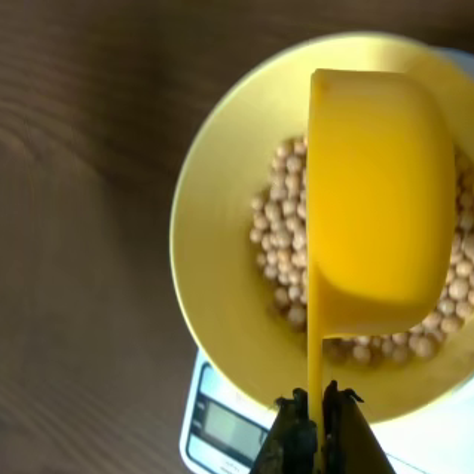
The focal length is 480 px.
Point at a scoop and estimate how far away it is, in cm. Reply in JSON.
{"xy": [379, 180], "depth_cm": 9.4}
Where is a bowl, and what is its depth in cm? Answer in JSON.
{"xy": [244, 336], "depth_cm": 17.6}
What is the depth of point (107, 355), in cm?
30.1
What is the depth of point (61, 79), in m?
0.33
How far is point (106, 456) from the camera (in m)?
0.30
